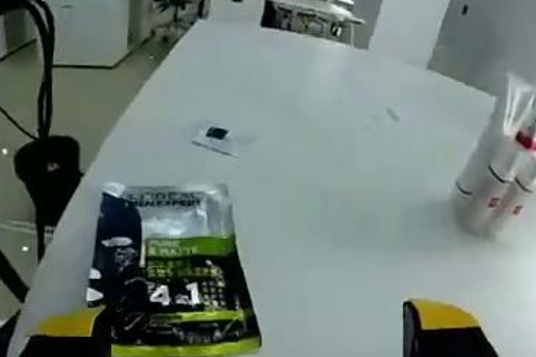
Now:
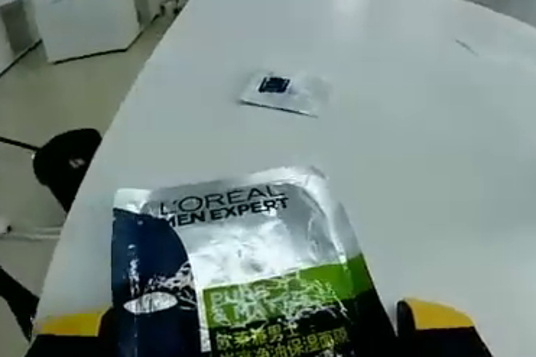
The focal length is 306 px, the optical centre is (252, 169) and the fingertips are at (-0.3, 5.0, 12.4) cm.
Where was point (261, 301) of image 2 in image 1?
[175, 248]
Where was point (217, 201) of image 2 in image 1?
[162, 197]
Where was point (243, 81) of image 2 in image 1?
[197, 127]
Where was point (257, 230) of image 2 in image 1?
[181, 214]
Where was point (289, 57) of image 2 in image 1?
[239, 109]
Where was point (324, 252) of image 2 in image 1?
[214, 230]
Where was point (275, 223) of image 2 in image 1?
[191, 212]
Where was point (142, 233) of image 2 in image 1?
[118, 207]
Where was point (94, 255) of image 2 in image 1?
[88, 215]
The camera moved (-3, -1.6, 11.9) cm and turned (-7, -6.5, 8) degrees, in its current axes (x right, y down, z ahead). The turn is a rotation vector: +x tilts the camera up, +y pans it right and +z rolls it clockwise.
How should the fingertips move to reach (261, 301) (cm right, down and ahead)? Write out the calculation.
Same point in image 1: (175, 248)
Lens distortion: small
Without the rotation = (175, 248) rotated by (7, 6.5, -8) degrees = (221, 215)
Disparity in y = 215 - 301 = -86 px
Pixels from centre = 215 - 169 = 46 px
Depth = (focal length * move down - pixels from centre * move ahead) / disparity = (306 * (-1.6) - 46 * 11.9) / (-86) = (-489.6 - 547.4) / (-86) = -1037 / (-86) = 12.1 cm
Right of the camera ≈ 0.4 cm
Down from the camera ≈ 5.6 cm
From the fingertips = (right, down, depth) - fingertips = (0.4, 5.6, 12.1) - (-0.3, 5.0, 12.4) = (0.7, 0.6, -0.3) cm
Is that point where the fingertips would close? yes
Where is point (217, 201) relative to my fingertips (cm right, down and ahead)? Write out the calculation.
Same point in image 1: (162, 197)
Lens distortion: small
Without the rotation = (162, 197) rotated by (7, 6.5, -8) degrees = (201, 169)
Disparity in y = 169 - 201 = -32 px
Pixels from centre = 169 - 169 = 0 px
Depth = (focal length * move down - pixels from centre * move ahead) / disparity = (306 * (-1.6) - 0 * 11.9) / (-32) = (-489.6 - 0) / (-32) = -489.6 / (-32) = 15.3 cm
Right of the camera = (x - centre x) * depth / focal length = (217 - 252) * 15.3 / 306 = -1.8 cm
Down from the camera = (y - centre y) * depth / focal length = (201 - 169) * 15.3 / 306 = 1.6 cm
From the fingertips = (right, down, depth) - fingertips = (-1.8, 1.6, 15.3) - (-0.3, 5.0, 12.4) = (-1.5, -3.4, 2.9) cm
Is that point where the fingertips would close? no
